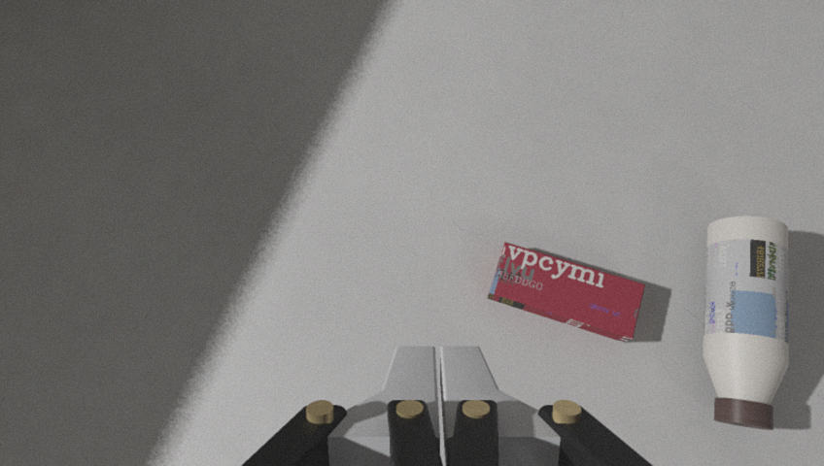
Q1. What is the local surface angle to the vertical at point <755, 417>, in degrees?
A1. 89°

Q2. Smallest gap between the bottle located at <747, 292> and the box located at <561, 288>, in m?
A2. 0.038 m

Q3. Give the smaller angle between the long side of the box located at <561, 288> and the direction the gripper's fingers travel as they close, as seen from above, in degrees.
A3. 19°

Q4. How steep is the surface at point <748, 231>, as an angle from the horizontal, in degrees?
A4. 22°

